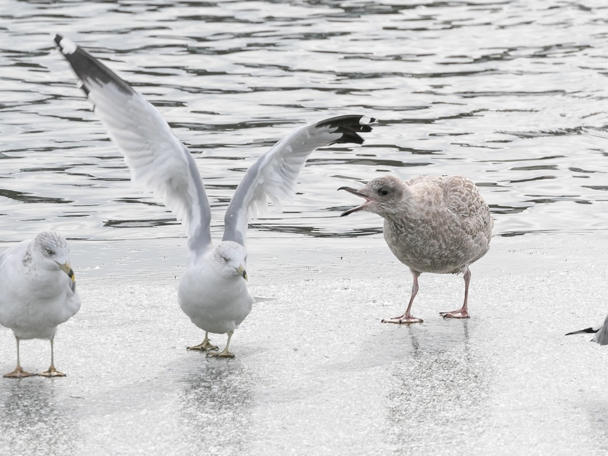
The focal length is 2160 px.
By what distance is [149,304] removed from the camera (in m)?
13.9

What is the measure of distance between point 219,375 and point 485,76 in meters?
21.3

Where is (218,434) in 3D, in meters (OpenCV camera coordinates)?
(-0.38, 0.92, 9.66)

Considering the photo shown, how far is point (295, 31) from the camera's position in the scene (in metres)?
37.5

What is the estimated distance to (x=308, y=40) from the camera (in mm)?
36219

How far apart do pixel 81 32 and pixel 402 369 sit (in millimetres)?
25308

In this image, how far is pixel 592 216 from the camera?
1968 cm

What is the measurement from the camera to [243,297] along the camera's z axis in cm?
1197

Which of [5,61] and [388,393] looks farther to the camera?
[5,61]

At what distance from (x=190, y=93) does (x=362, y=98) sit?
2.42 m

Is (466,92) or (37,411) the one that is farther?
(466,92)

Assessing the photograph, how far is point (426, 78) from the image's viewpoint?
31.8 metres

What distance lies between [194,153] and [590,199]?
16.9 feet

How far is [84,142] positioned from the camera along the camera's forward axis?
25.3 m

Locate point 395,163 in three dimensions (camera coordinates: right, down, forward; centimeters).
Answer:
(99, -69, 2335)

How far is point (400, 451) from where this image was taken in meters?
9.21

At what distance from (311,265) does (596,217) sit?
4.48m

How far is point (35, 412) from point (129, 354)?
1.75 m

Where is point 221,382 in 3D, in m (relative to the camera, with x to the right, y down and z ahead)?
(-0.43, 0.80, 11.19)

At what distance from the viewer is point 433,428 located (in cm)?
974

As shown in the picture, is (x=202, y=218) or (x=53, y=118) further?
(x=53, y=118)

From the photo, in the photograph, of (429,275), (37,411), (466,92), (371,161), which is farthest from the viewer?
(466,92)

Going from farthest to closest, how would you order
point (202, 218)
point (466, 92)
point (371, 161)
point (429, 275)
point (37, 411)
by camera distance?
1. point (466, 92)
2. point (371, 161)
3. point (429, 275)
4. point (202, 218)
5. point (37, 411)
